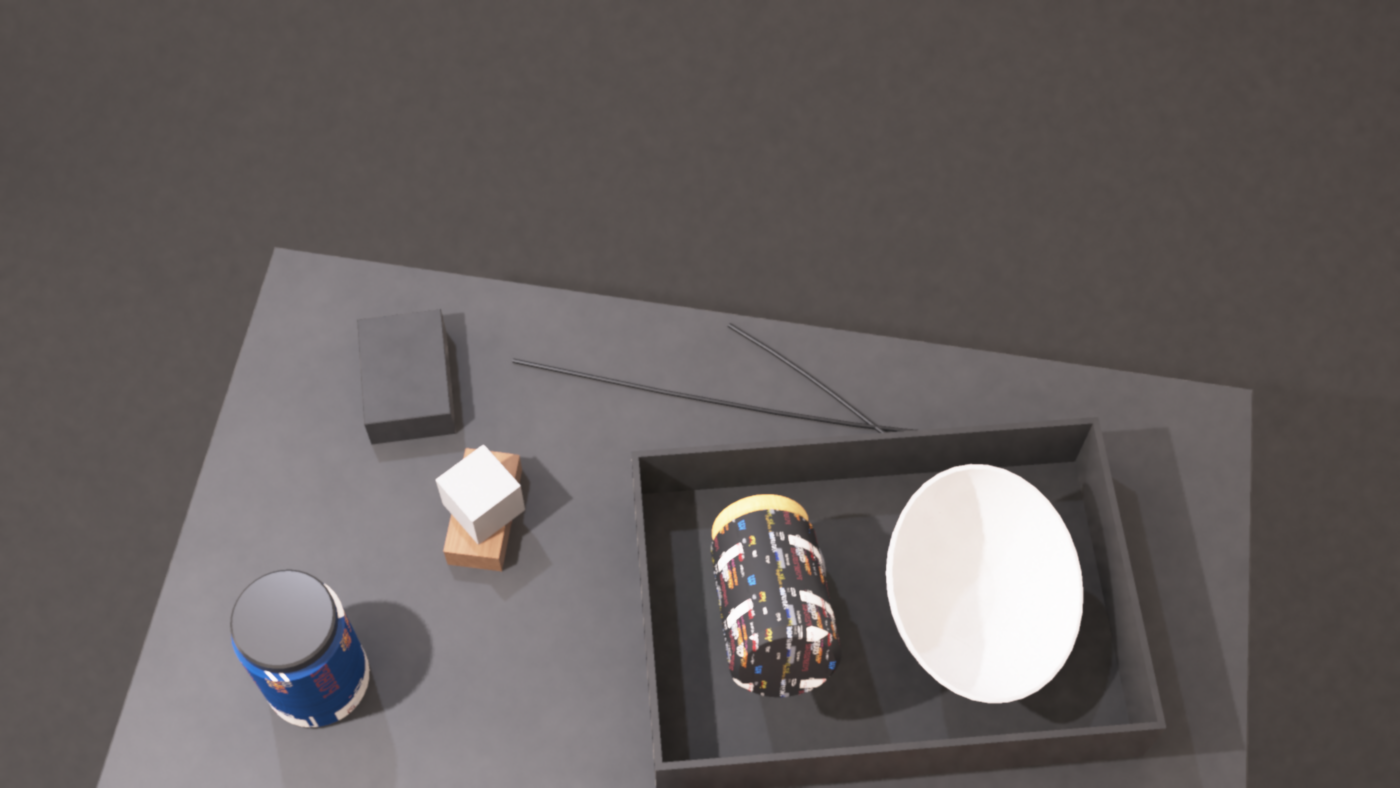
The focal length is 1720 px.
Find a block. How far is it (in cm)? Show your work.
Location: (481, 494)
Opposite edges: (458, 464), (504, 524)
Size in pixels = √((504 - 458)² + (524 - 464)²) = 76 px
Real size ≈ 6.1 cm
Distance = focal length × real size / size in pixels = 1720 × 6.1 / 76 = 138.1 cm
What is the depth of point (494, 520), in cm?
137.4
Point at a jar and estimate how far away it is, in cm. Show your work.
Location: (773, 597)
Opposite edges: (749, 497), (793, 695)
Size in pixels = √((793 - 749)² + (695 - 497)²) = 203 px
Real size ≈ 15.4 cm
Distance = focal length × real size / size in pixels = 1720 × 15.4 / 203 = 130.5 cm
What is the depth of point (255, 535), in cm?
142.0
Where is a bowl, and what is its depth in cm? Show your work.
Location: (985, 583)
Opposite edges: (985, 465), (985, 701)
Size in pixels = 701 - 465 = 236 px
Real size ≈ 17.9 cm
Distance = focal length × real size / size in pixels = 1720 × 17.9 / 236 = 130.5 cm
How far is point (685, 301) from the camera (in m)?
2.35
